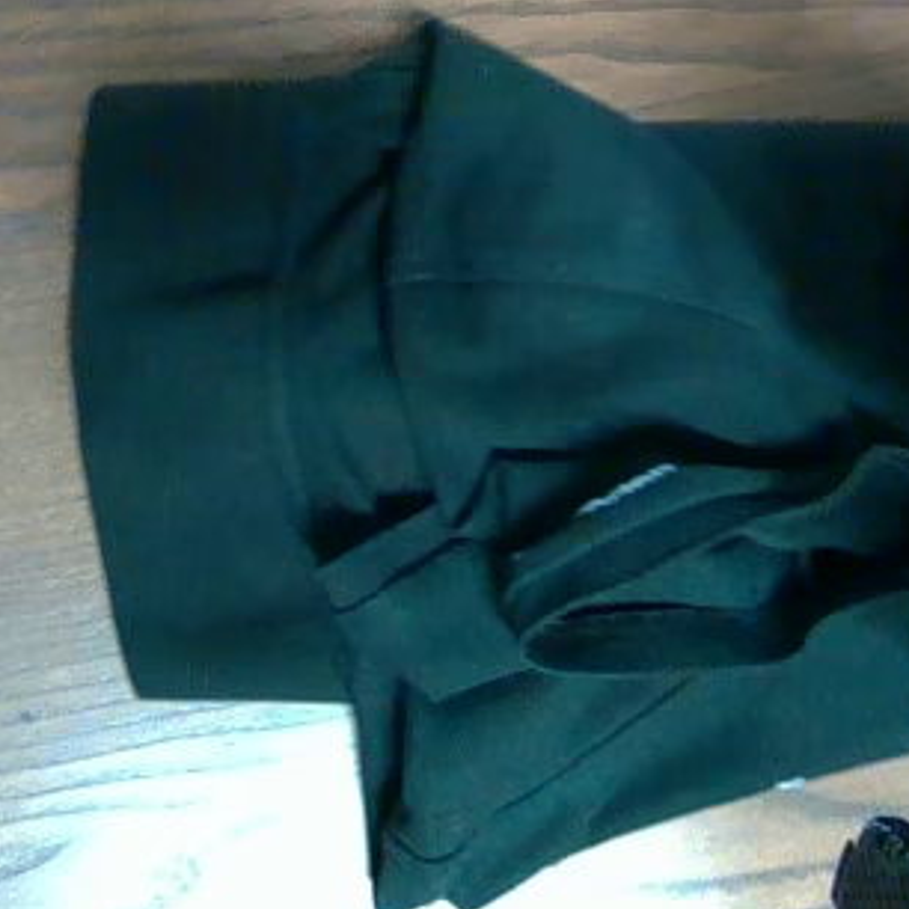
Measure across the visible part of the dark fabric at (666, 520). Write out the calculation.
True size: about 22.5 cm
Edge pixels: (627, 830), (717, 126)
Apparent size = sqrt((717 - 627)^2 + (830 - 126)^2) = 710 px
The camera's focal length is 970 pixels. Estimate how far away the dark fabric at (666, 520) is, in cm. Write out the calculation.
Depth = focal length * true size / apparent size = 970 * 22.5 / 710 = 30.7 cm
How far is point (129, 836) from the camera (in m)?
0.289
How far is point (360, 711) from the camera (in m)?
0.280
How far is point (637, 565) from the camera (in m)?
0.252
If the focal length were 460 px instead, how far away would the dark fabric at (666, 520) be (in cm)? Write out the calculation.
Depth = focal length * true size / apparent size = 460 * 22.5 / 710 = 14.6 cm
